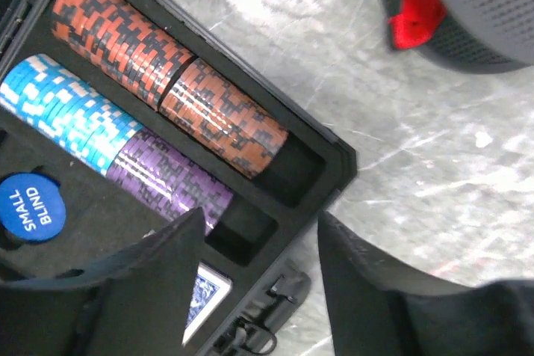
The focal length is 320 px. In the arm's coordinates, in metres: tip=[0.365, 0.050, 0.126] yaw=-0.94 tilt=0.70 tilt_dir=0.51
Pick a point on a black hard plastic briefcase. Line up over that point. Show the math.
Black hard plastic briefcase: at (340, 155)
Going straight down, the gripper lands at: (254, 187)
Offset right in the image ≈ 0.056 m
Offset up in the image ≈ 0.021 m
Image right, in the arm's axes = (cos(yaw), sin(yaw)) = (cos(-0.94), sin(-0.94)) = (0.590, -0.808)
Image up, in the arm's axes = (-sin(yaw), cos(yaw)) = (0.808, 0.590)
Move = offset right × image right + offset up × image up = 0.056 × (0.590, -0.808) + 0.021 × (0.808, 0.590) = (0.050, -0.033) m
Goal = tip + move = (0.365, 0.050) + (0.050, -0.033) = (0.415, 0.017) m
Distance to move = √(0.050² + (-0.033)²) = 0.060 m
Lined up already (within 0.02 m)? 0.060 ≥ 0.02, so no
